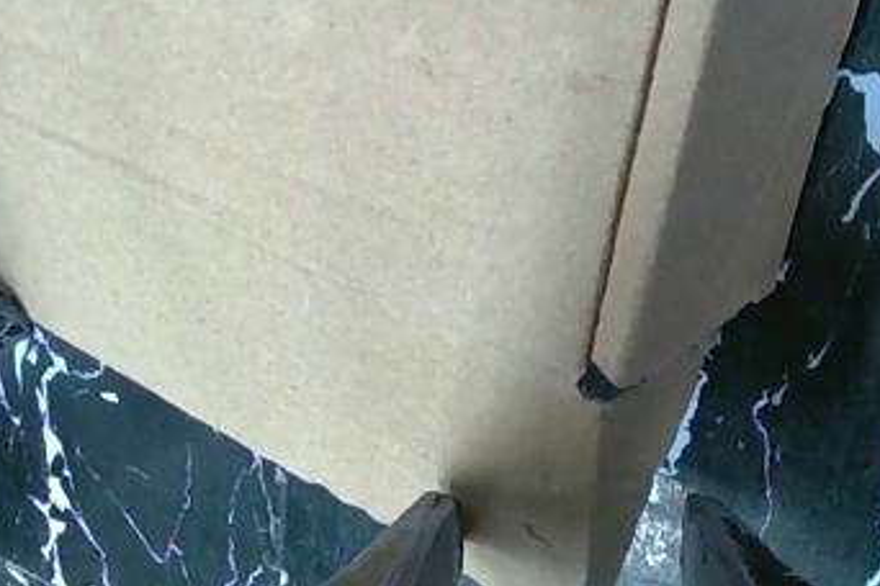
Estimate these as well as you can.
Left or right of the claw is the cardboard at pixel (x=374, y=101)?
left
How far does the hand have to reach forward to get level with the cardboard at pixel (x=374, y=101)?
approximately 1in
